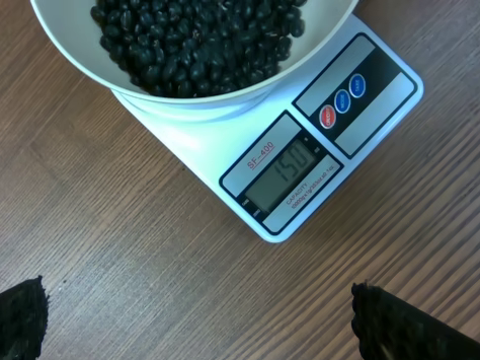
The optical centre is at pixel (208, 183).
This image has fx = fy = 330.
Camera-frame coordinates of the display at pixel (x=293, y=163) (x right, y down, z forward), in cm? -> [5.8, -1.3, 22.3]
